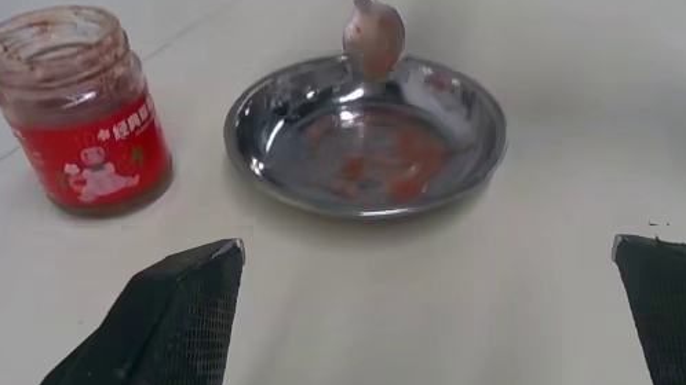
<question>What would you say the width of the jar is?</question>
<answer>The width of the jar is 57 mm.</answer>
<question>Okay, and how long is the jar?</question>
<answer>The estimated length of the jar is 92 mm.</answer>
